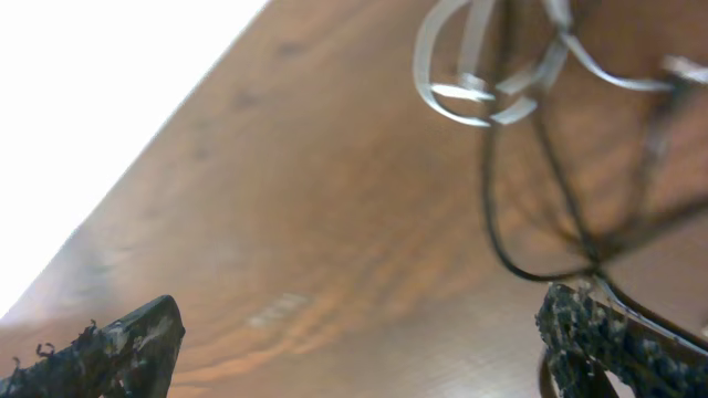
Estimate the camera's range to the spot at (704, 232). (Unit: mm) 179 mm
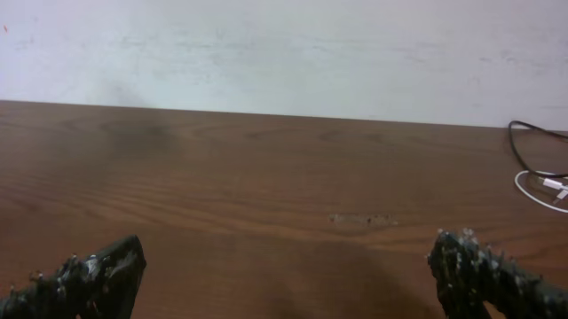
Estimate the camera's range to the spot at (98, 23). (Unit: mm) 581 mm
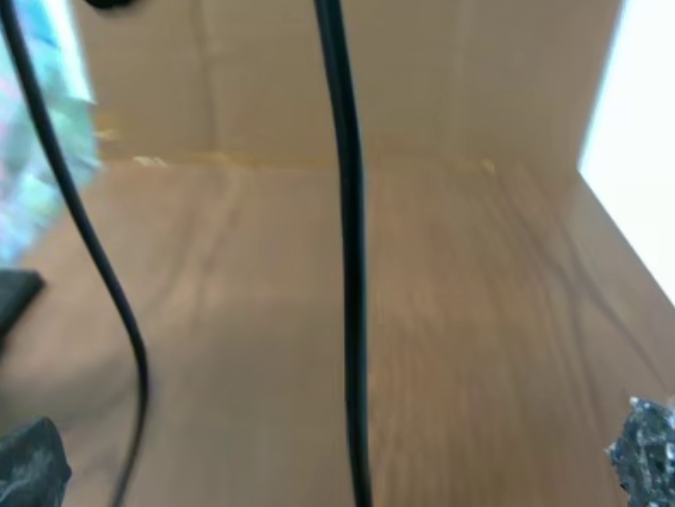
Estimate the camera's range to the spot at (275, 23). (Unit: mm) 825 mm
